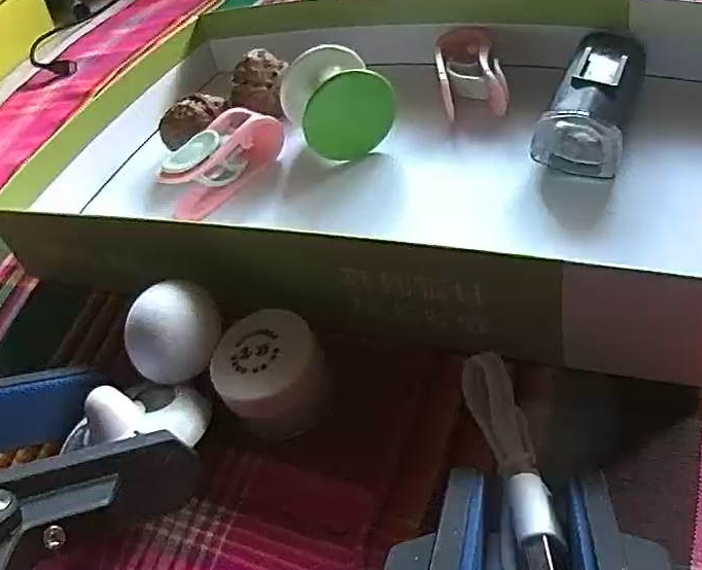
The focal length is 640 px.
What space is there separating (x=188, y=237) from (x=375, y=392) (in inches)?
2.41

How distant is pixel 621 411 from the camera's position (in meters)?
0.130

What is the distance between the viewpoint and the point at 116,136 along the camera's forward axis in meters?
0.258

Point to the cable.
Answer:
[524,515]

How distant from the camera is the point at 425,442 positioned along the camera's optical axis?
0.139 meters

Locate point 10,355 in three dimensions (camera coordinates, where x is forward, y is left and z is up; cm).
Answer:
(20.7, 12.6, -2.2)

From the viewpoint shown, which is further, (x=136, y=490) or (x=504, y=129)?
(x=504, y=129)

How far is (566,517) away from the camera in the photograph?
0.109 meters

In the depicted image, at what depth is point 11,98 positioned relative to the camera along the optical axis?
0.416 meters

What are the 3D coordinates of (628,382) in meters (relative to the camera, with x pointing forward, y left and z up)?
(0.134, -0.063, -0.022)

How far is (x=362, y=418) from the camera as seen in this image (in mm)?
148

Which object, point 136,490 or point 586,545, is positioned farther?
point 136,490

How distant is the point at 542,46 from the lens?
0.741 feet

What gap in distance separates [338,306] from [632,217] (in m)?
0.087

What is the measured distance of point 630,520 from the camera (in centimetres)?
11.2

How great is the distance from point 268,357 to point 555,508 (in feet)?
0.235

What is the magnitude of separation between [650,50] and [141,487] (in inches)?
8.54

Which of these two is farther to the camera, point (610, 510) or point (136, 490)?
point (136, 490)
